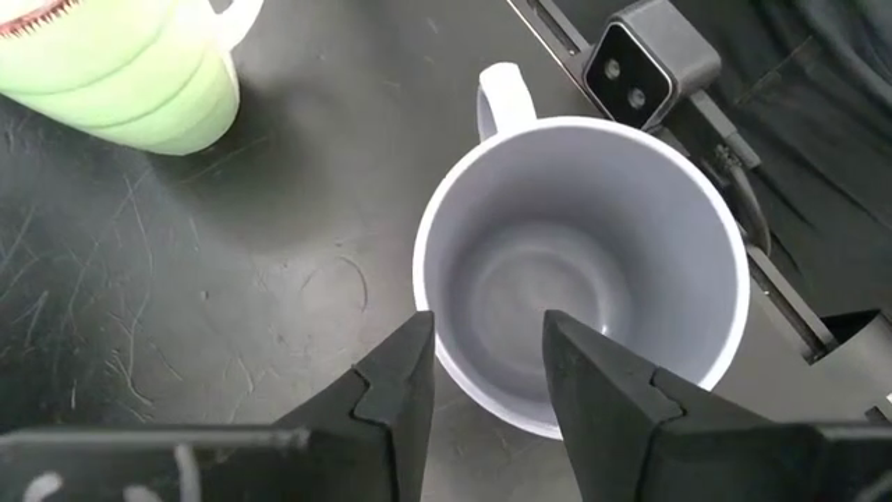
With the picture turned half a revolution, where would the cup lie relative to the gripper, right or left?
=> left
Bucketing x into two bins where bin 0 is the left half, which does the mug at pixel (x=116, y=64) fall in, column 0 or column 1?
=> column 0
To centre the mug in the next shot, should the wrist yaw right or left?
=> left
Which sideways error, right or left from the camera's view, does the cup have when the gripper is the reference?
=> right
